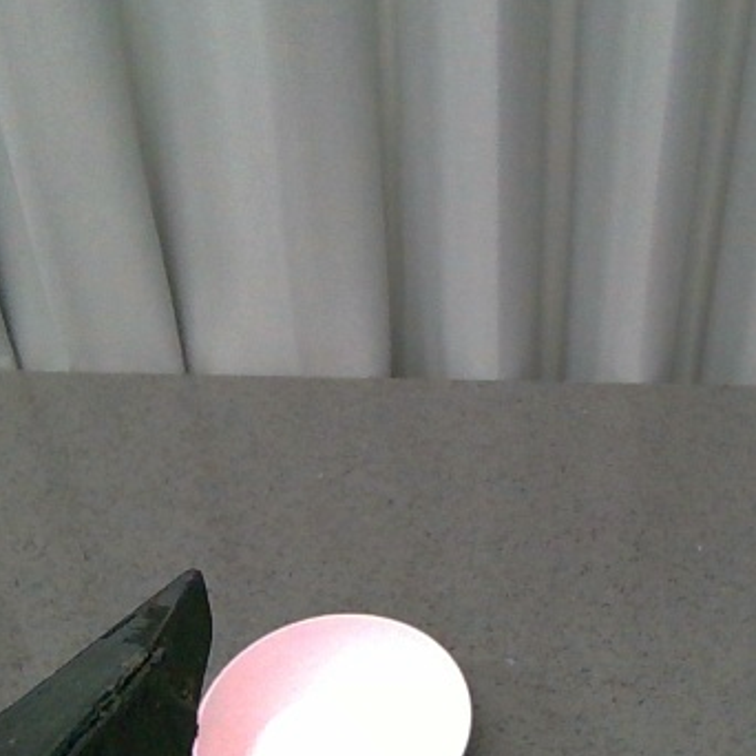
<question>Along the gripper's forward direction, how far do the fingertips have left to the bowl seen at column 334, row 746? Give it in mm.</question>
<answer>approx. 209 mm</answer>
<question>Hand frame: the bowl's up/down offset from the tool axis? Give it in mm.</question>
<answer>down by 293 mm</answer>
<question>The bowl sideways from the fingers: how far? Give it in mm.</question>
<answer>left by 79 mm</answer>
